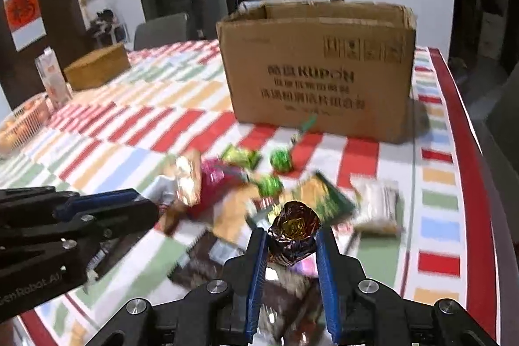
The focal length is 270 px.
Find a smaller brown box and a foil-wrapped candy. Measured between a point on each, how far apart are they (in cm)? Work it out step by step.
Smaller brown box: pixel (103, 65), depth ≈ 66.6 cm
Foil-wrapped candy: pixel (293, 229), depth ≈ 12.0 cm
Offset in the image plane ≈ 68.6 cm
Depth offset = 66.6 − 12.0 = 54.6 cm
Straight-line distance = √(offset in the image plane² + depth offset²) = √(68.6² + 54.6²) = 87.7 cm
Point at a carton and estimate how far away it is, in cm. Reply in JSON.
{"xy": [337, 61], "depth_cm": 27.4}
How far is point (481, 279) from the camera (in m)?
0.177
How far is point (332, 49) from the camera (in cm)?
26.7
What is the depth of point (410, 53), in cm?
23.8
